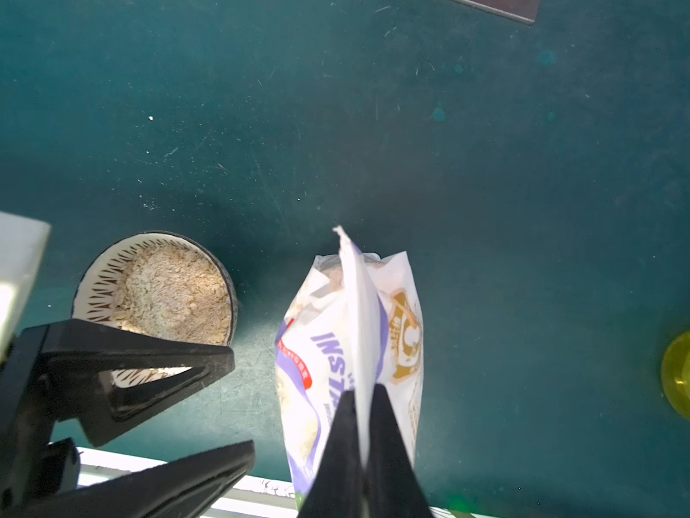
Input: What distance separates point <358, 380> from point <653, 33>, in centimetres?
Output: approximately 43.6 cm
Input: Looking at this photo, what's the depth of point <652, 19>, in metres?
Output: approximately 0.276 m
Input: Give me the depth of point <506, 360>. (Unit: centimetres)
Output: approximately 27.0 cm
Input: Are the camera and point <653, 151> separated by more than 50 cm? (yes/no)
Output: no
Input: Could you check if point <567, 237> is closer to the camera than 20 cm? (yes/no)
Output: no
